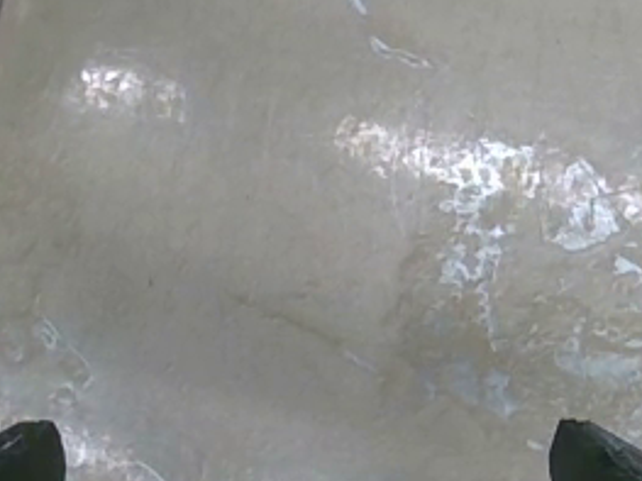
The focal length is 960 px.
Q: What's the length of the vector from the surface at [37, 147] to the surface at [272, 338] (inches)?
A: 3.4 inches.
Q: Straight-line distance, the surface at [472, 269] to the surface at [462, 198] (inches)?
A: 0.8 inches.
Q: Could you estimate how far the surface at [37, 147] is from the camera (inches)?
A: 11.0 inches.
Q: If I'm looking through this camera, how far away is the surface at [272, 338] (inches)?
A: 10.6 inches.
